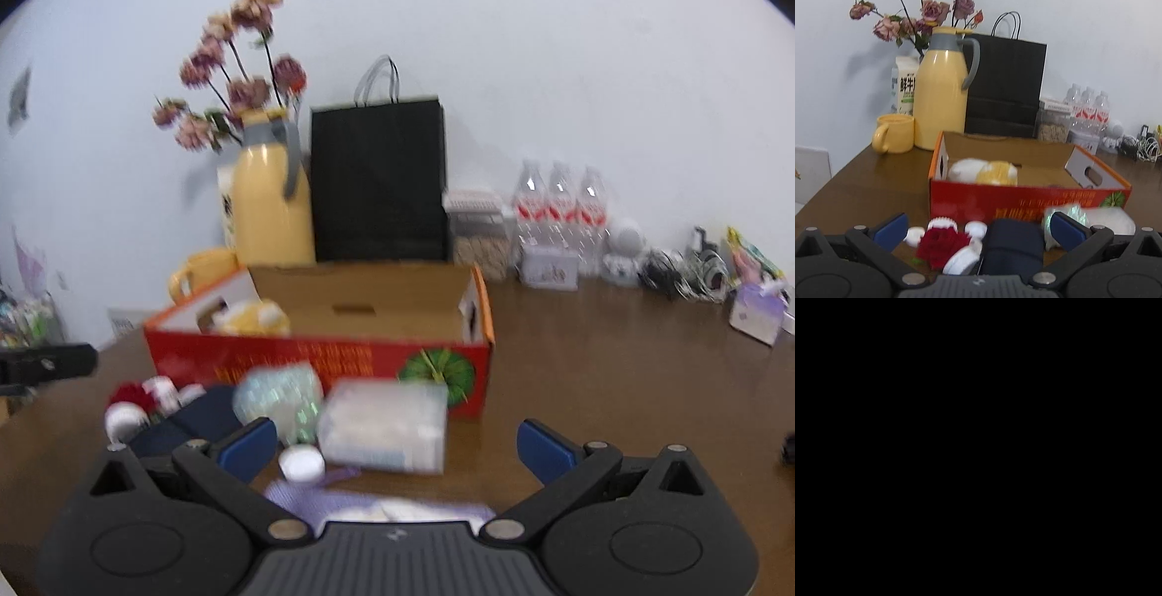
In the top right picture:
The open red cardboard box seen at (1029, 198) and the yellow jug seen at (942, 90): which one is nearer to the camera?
The open red cardboard box

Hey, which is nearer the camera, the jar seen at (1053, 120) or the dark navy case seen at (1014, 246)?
The dark navy case

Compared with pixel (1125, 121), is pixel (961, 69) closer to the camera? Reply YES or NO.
YES

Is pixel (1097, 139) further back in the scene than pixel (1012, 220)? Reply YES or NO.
YES

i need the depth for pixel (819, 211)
10.6 inches

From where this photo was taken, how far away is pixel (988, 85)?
26.0 inches

